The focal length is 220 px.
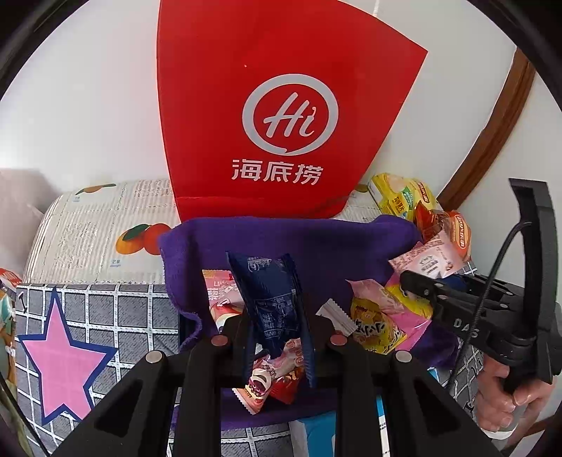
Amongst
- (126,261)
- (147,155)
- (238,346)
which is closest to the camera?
(238,346)

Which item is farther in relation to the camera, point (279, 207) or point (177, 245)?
point (279, 207)

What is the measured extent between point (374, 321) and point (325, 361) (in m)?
0.142

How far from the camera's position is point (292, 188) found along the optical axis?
24.0cm

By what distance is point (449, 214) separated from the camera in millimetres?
304

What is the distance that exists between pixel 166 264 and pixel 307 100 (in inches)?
7.82

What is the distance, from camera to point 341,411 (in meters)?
0.044

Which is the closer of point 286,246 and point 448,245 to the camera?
point 448,245

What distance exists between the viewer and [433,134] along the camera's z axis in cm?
33.0

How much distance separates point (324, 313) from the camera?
0.150 metres

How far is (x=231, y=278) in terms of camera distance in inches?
7.77

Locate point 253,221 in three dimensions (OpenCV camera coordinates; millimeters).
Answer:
(-27, -25, 242)

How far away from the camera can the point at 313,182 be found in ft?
0.771

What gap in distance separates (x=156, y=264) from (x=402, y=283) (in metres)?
0.266

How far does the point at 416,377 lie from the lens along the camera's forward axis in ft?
0.163

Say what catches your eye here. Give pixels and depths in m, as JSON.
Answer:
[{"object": "red paper bag", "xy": [281, 105], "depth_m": 0.151}, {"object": "navy snack packet", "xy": [271, 298], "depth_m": 0.108}, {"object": "checked bedsheet", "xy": [104, 316], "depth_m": 0.170}]

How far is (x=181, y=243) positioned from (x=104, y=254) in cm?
12.4

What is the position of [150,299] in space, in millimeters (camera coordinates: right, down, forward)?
(-136, 59, 197)
